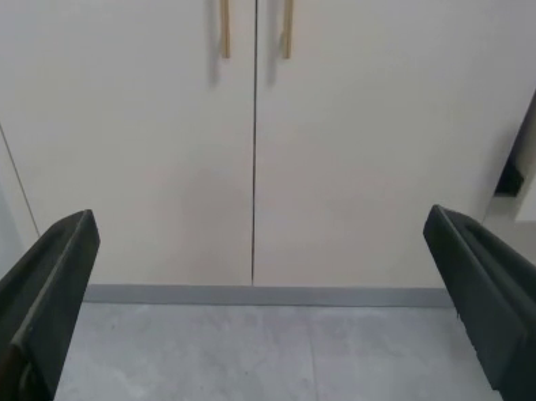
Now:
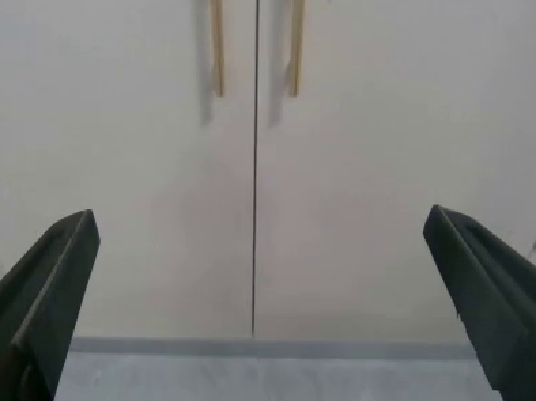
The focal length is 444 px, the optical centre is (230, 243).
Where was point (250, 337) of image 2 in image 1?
[251, 283]
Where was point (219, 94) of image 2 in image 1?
[225, 55]
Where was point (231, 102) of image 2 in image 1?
[234, 64]
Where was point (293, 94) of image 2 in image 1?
[286, 57]
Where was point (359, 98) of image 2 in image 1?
[340, 60]
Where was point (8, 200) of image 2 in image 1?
[44, 153]
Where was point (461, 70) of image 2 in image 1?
[423, 35]
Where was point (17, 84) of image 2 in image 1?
[57, 49]
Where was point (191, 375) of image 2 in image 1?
[197, 321]
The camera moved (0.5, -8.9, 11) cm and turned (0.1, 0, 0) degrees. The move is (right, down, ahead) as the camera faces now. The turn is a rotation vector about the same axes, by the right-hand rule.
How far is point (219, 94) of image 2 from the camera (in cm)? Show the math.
Match in image 1: (225, 55)
Lens distortion: small
Corrected for the turn = (225, 55) rotated by (-0.1, 0, 0) degrees = (225, 56)
Disparity in y = 56 − 94 = -38 px
Pixels from centre = 56 − 243 = -187 px
Depth = (focal length × move down − pixels from centre × move ahead) ÷ disparity = (444 × (-8.9) − (-187) × 11) ÷ (-38) = (-3951.6 − (-2057)) ÷ (-38) = -1894.6 ÷ (-38) = 49.9 cm
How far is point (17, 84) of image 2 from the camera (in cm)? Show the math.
Match in image 1: (57, 49)
Lens distortion: small
Corrected for the turn = (57, 49) rotated by (-0.1, 0, 0) degrees = (57, 50)
Disparity in x = 57 − 17 = 40 px
Pixels from centre = 57 − 230 = -173 px
Depth = (focal length × move right − pixels from centre × move ahead) ÷ disparity = (444 × 0.5 − (-173) × 11) ÷ 40 = (222 − (-1903)) ÷ 40 = 2125 ÷ 40 = 53.1 cm
